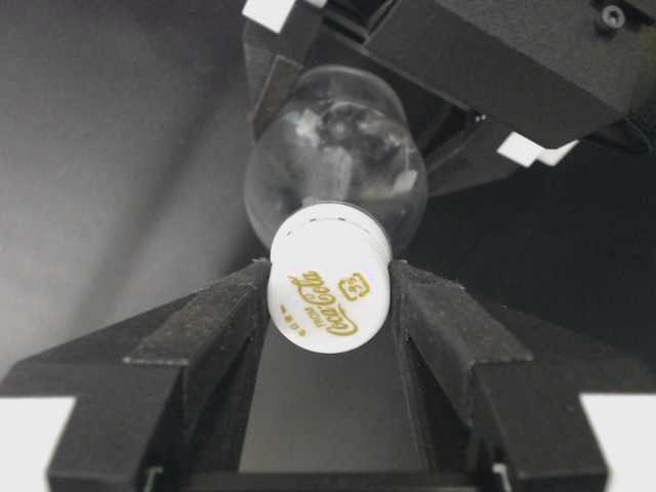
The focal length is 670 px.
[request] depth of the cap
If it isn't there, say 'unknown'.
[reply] Roughly 15.8 centimetres
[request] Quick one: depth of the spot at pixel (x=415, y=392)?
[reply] Roughly 13.3 centimetres
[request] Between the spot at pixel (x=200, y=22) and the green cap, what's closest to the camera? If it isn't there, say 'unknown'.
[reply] unknown
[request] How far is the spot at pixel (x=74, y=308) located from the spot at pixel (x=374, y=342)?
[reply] Roughly 18.0 centimetres
